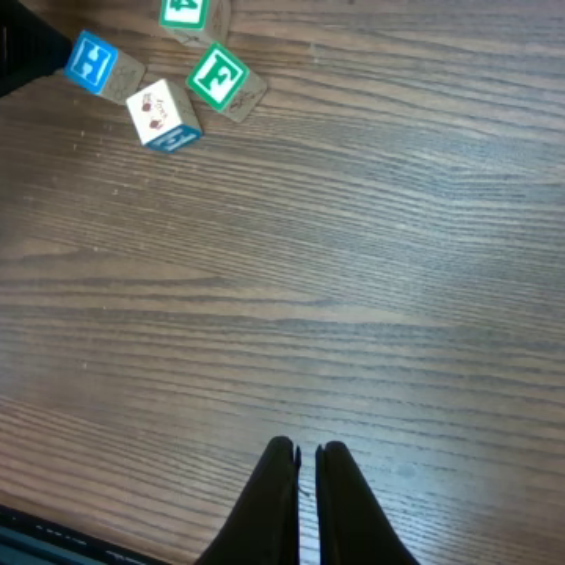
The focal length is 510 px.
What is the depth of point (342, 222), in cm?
31.1
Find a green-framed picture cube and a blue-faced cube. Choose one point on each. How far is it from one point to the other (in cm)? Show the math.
Green-framed picture cube: at (225, 83), depth ≈ 29.2 cm
Blue-faced cube: at (102, 69), depth ≈ 30.3 cm
Offset in the image plane ≈ 7.7 cm
Depth offset = 30.3 - 29.2 = 1.1 cm
Total distance = √(offset in the image plane² + depth offset²) = √(7.7² + 1.1²) = 7.8 cm
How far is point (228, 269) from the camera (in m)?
0.33
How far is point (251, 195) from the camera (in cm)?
32.4
